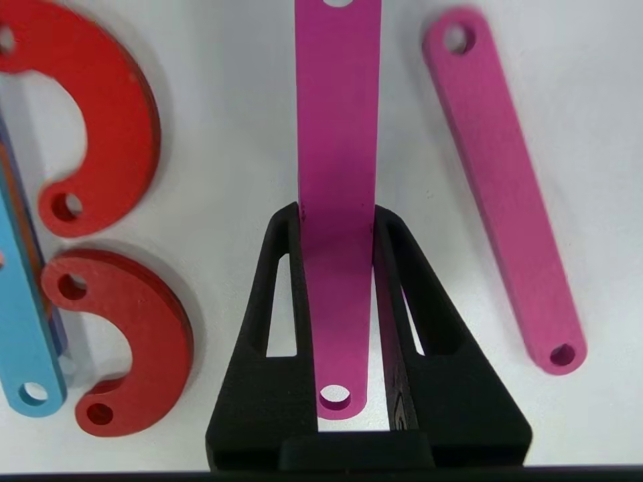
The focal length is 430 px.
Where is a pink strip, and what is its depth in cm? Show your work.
Pixel: (337, 167)
Edge pixels: (299, 210), (374, 210)
Apparent size = 374 - 299 = 75 px
Physical size ≈ 2.0 cm
Depth = focal length * physical size / apparent size = 430 * 2.0 / 75 = 11.5 cm
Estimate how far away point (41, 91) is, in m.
0.133
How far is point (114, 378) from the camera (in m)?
0.162
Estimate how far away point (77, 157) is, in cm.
13.9
